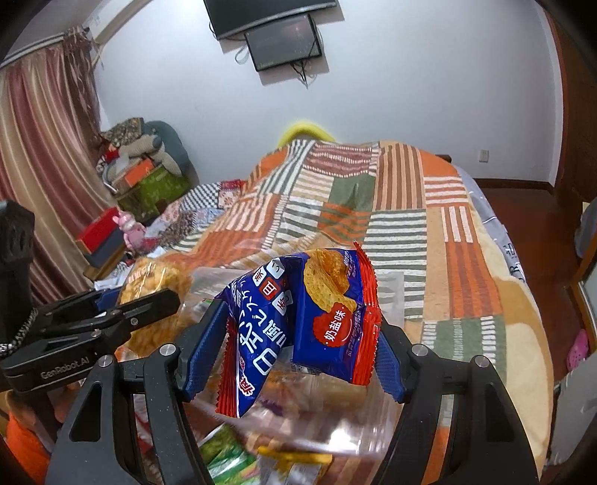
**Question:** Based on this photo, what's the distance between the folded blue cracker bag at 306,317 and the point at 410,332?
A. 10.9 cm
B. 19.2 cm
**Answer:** B

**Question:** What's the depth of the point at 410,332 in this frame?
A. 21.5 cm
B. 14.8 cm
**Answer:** A

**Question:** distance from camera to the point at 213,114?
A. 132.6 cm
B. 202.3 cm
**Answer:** A

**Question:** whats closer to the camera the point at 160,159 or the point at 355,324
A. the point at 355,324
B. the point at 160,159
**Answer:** A

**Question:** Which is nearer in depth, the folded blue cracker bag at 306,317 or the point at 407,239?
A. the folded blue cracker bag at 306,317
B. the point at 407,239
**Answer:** A

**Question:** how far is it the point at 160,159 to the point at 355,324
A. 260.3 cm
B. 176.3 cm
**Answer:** B

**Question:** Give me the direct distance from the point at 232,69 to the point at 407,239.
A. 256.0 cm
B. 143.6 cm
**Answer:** B

